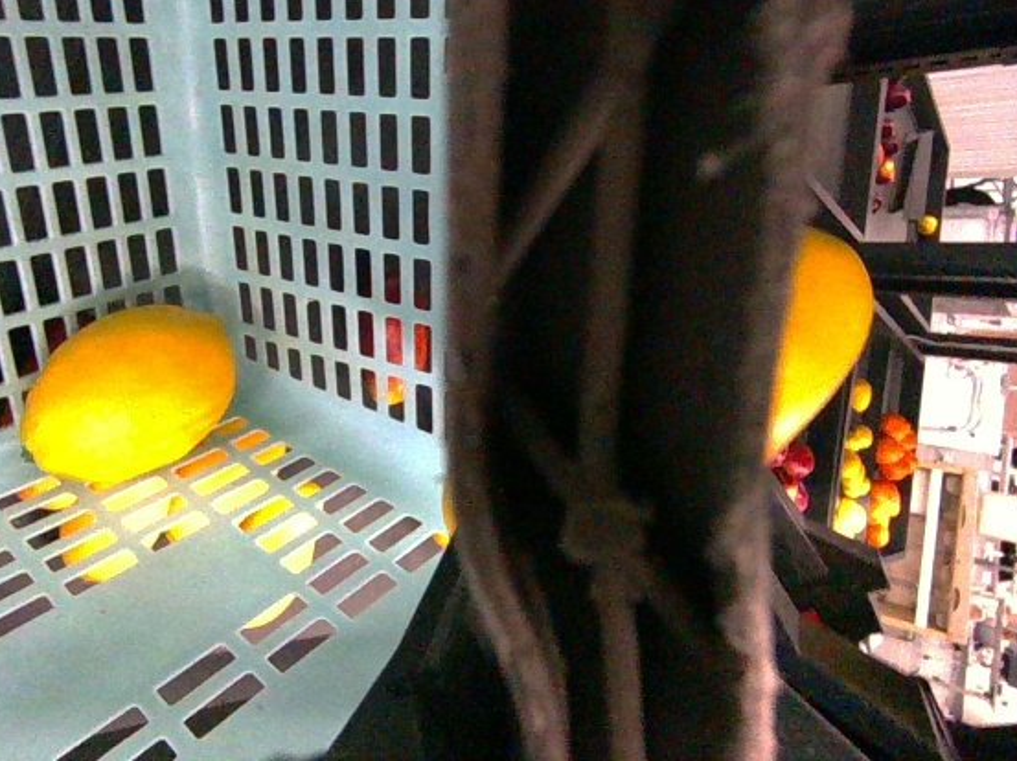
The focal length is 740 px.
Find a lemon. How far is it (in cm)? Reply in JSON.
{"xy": [127, 390], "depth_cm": 28.1}
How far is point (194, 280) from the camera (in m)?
0.340
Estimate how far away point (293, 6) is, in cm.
27.5
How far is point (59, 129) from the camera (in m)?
0.278
